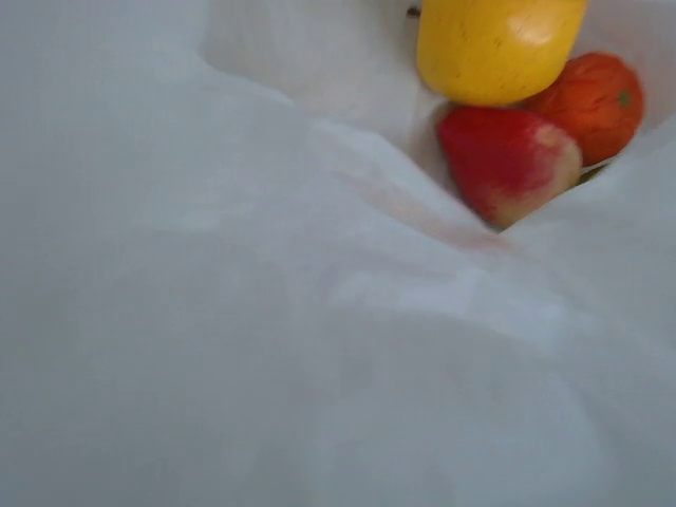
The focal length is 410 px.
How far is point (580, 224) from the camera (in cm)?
23.2
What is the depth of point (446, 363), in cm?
19.9
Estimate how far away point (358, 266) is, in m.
0.21
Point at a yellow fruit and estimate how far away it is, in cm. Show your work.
Location: (487, 52)
Opposite edges: (417, 52), (568, 52)
Apparent size = 568 − 417 = 151 px
True size ≈ 7.2 cm
Depth = focal length × true size / apparent size = 410 × 7.2 / 151 = 19.5 cm
